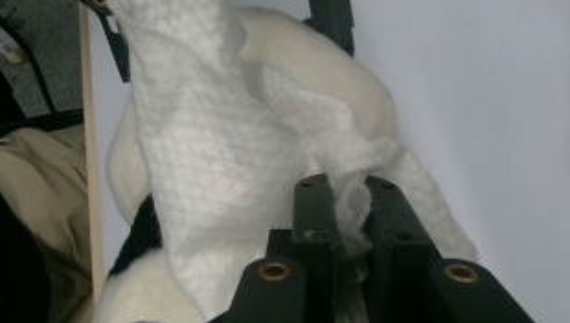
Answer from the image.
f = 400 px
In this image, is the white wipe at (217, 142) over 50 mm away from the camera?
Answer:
Yes.
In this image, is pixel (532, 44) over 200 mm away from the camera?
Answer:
Yes.
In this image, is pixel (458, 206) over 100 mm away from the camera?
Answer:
Yes.
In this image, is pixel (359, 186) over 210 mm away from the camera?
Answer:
No.
